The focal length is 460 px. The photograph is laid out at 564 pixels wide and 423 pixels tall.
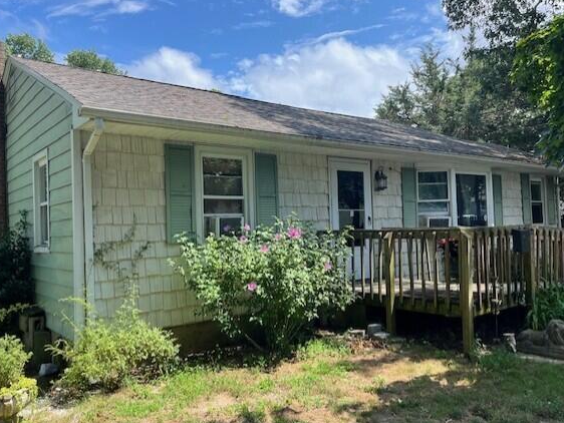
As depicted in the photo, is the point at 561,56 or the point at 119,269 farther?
the point at 119,269

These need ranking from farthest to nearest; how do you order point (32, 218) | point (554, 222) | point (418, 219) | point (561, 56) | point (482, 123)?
point (482, 123) → point (554, 222) → point (418, 219) → point (32, 218) → point (561, 56)

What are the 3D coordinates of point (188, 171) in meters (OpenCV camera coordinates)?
(-1.22, -0.52, 6.11)

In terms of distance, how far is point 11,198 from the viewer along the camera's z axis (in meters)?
8.39

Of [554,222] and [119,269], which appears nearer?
[119,269]

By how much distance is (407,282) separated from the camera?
7.29 meters

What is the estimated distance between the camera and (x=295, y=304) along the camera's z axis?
5.37 m

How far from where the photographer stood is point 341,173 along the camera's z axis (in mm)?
7825

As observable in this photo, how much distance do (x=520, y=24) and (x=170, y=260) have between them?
48.7 ft

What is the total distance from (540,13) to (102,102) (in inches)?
594

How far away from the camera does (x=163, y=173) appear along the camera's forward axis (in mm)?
5935

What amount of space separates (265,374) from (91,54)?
3186cm

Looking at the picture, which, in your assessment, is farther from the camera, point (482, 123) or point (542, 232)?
point (482, 123)

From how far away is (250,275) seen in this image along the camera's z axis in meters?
5.26

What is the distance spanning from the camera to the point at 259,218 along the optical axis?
21.9 ft

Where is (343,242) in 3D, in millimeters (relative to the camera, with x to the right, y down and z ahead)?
(801, 397, 5993)

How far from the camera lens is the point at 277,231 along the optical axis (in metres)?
6.79

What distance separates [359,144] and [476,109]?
18.0m

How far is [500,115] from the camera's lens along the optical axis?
22.0m

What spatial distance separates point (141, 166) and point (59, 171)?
1066 millimetres

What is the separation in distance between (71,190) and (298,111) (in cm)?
528

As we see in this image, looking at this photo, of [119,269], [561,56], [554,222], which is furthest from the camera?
[554,222]

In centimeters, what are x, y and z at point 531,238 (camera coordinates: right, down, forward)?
(327, 35, 601)
